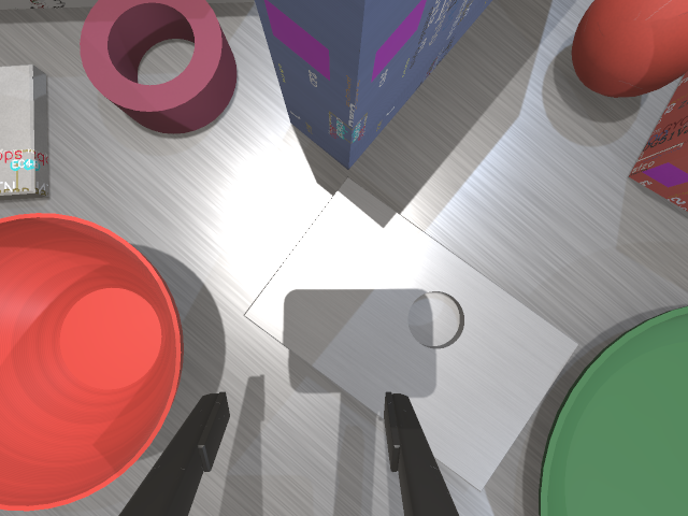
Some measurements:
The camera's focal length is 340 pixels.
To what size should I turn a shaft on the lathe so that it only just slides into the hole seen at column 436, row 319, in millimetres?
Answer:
22
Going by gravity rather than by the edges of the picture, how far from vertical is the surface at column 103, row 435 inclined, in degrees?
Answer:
35
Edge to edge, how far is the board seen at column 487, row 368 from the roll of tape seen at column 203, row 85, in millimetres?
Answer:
61
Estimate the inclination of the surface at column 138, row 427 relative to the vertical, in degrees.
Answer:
32
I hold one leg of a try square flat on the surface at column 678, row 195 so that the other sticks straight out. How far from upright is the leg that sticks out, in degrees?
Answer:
90
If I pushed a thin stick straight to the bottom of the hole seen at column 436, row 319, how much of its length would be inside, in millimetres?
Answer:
5
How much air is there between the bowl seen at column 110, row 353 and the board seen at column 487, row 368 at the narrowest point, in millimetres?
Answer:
22
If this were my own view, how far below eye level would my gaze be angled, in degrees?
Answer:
86
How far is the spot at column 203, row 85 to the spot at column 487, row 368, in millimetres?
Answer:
149
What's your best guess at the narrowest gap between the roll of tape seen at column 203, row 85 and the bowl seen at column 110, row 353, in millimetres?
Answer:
46
